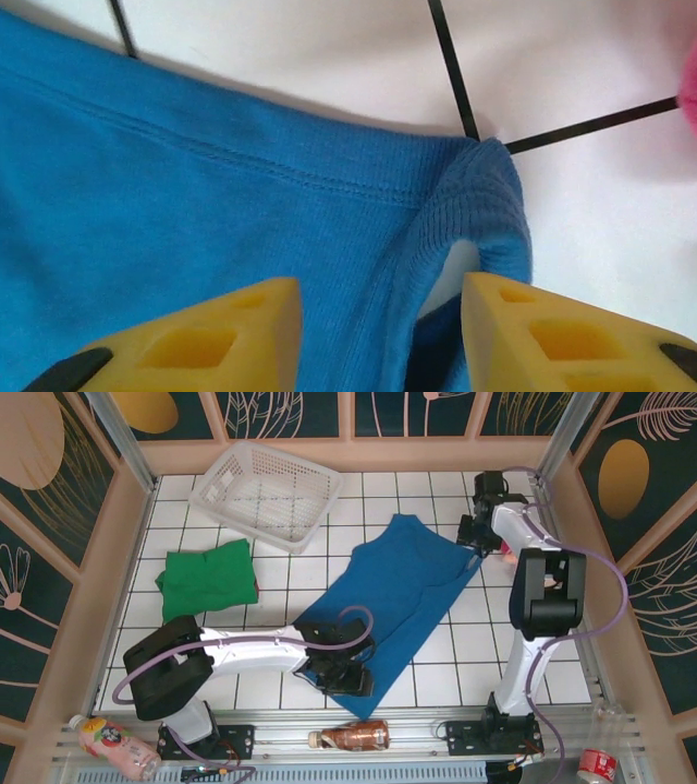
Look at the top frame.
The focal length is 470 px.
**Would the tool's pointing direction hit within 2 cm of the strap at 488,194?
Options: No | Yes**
No

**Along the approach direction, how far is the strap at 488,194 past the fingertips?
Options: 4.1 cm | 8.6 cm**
4.1 cm

